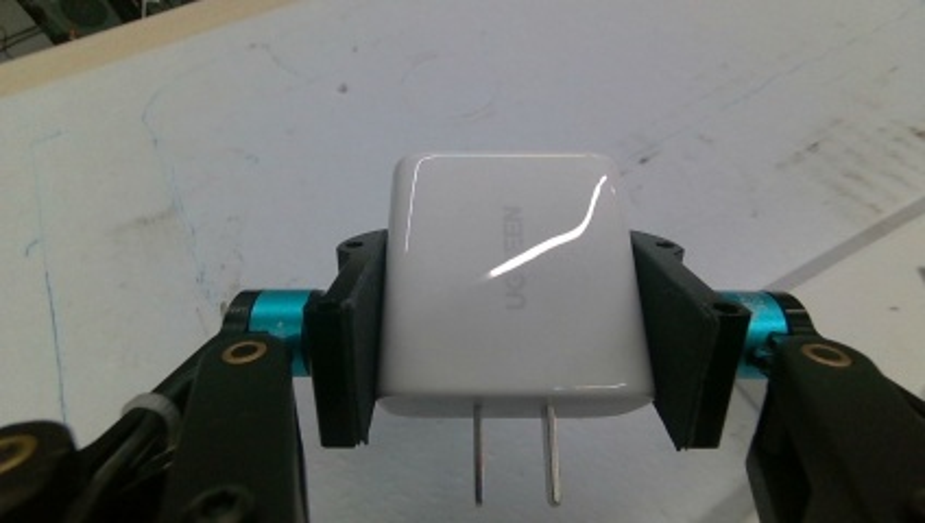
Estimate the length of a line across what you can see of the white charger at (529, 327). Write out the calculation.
Physical span ≈ 5.0 cm
Edge pixels: (382, 327), (642, 327)
Span in pixels = 642 - 382 = 260 px
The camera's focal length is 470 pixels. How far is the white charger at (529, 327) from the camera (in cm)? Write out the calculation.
Depth = focal length * physical span / span in pixels = 470 * 5.0 / 260 = 9.0 cm
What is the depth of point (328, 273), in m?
0.182
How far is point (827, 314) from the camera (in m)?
0.164
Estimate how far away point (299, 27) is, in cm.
27.2
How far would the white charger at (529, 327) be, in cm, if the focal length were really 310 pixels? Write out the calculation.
Depth = focal length * physical span / span in pixels = 310 * 5.0 / 260 = 6.0 cm
